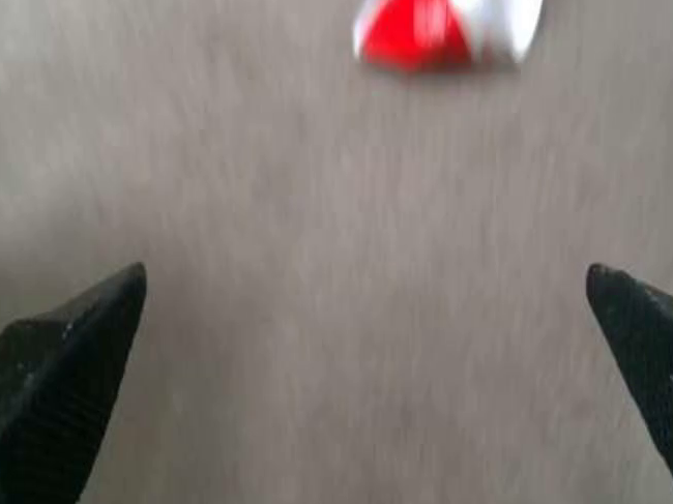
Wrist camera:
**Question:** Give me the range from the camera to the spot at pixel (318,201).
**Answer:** 10.0in

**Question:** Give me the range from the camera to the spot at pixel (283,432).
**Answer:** 8.3in

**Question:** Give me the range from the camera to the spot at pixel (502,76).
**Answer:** 11.0in

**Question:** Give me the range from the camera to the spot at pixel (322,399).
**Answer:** 8.5in

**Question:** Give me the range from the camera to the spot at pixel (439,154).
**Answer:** 10.3in

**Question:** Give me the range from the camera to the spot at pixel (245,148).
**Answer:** 10.6in

